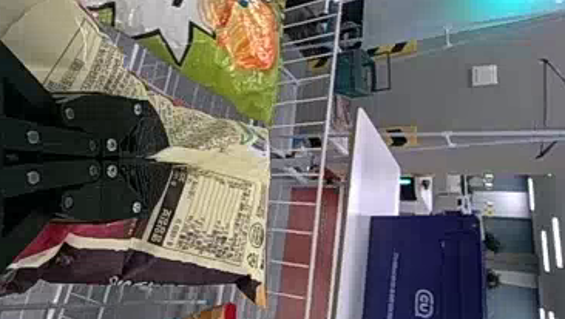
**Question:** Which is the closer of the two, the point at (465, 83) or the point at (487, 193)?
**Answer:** The point at (465, 83)

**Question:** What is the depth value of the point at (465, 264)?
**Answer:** 0.919 meters

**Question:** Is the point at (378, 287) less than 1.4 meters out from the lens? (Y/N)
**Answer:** Y

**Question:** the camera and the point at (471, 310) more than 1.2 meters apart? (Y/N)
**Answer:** N

